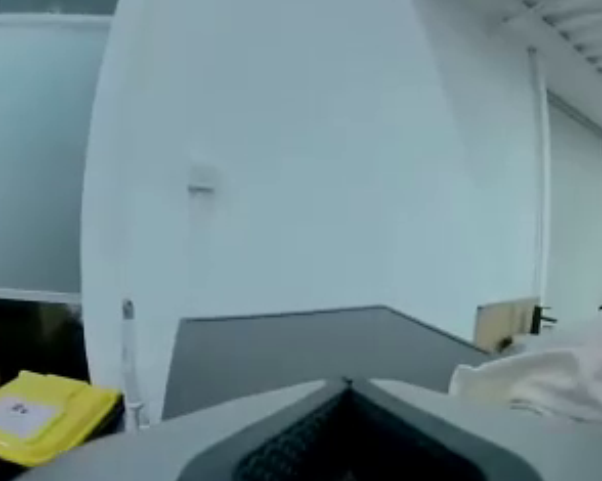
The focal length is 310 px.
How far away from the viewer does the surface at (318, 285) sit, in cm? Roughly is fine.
117 centimeters
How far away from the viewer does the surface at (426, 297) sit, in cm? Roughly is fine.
135 centimeters
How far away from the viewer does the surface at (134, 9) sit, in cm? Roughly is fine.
87 centimeters
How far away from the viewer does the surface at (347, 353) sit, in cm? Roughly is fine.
58 centimeters
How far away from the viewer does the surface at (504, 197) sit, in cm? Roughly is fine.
150 centimeters
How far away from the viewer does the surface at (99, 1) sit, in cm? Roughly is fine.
116 centimeters
